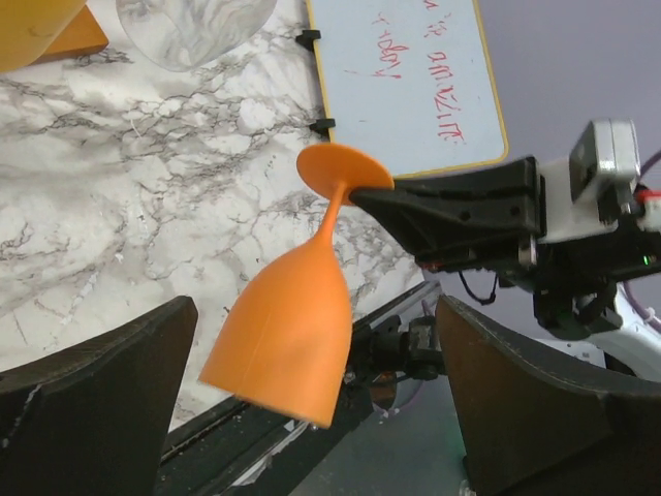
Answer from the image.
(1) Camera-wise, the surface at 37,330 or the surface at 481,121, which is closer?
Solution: the surface at 37,330
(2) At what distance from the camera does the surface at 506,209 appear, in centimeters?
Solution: around 26.9 centimeters
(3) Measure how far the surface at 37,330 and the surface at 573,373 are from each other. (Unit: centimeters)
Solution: around 37.4 centimeters
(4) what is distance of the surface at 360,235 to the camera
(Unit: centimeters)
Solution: around 71.3 centimeters
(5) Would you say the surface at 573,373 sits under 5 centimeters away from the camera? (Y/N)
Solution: N
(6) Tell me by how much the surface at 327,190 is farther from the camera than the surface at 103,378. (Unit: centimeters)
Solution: around 21.5 centimeters
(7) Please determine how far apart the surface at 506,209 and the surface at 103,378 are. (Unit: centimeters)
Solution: around 25.2 centimeters
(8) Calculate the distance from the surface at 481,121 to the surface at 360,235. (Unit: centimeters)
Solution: around 27.0 centimeters
